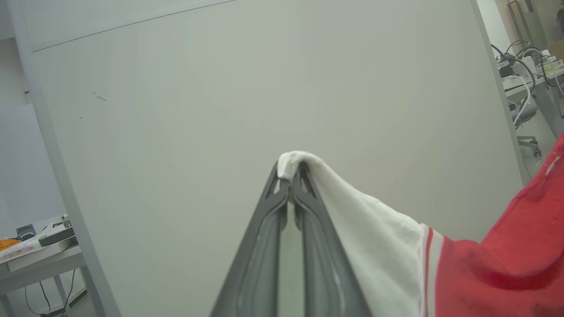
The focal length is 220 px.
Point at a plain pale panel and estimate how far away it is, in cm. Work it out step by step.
Pixel: (264, 88)
Edge pixels: (67, 171), (492, 51)
Apparent size = √((492 - 67)² + (171 - 51)²) = 442 px
Actual size ≈ 116.3 cm
Depth = focal length × actual size / apparent size = 220 × 116.3 / 442 = 57.9 cm
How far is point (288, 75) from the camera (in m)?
0.54
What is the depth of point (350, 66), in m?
0.55
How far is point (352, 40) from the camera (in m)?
0.56
